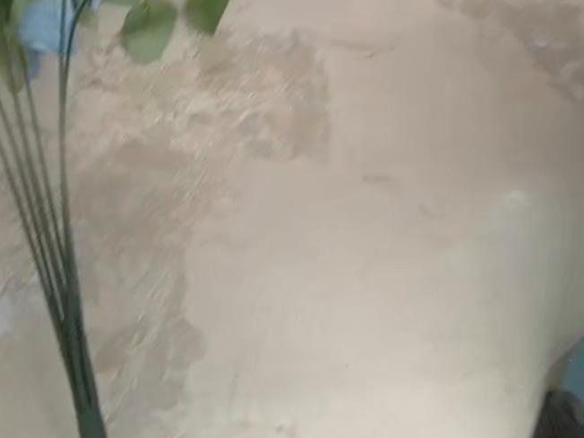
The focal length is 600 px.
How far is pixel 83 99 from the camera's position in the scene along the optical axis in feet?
1.01

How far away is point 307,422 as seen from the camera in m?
0.27

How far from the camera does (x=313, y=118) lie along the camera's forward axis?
0.32 metres

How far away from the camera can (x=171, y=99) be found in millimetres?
315

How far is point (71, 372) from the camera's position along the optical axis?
22.9 centimetres

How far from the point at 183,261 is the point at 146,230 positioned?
22 mm

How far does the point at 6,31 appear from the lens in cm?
26.1

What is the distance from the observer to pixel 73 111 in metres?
0.30

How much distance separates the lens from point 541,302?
0.30 metres

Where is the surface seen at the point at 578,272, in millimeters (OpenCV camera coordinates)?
(134, 19, 313)

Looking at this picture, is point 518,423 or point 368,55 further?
point 368,55

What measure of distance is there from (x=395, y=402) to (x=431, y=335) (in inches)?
1.26

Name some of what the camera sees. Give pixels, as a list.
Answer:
- stems [65,306]

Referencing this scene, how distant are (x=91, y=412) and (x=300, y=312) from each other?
0.321 ft

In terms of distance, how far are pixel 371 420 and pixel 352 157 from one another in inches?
4.48

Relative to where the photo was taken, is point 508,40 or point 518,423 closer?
point 518,423

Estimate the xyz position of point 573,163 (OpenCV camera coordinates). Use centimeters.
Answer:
(14.8, -3.1, 33.6)
